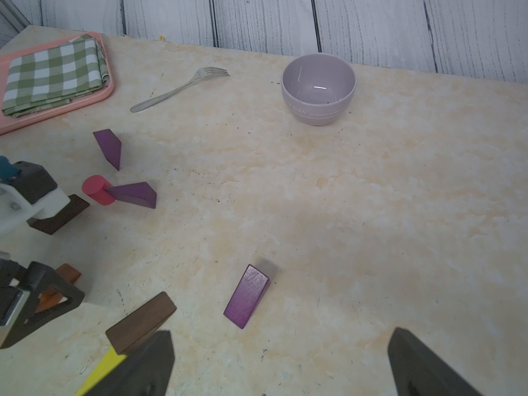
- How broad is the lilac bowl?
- 11.3 cm.
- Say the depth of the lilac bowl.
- 37.8 cm.
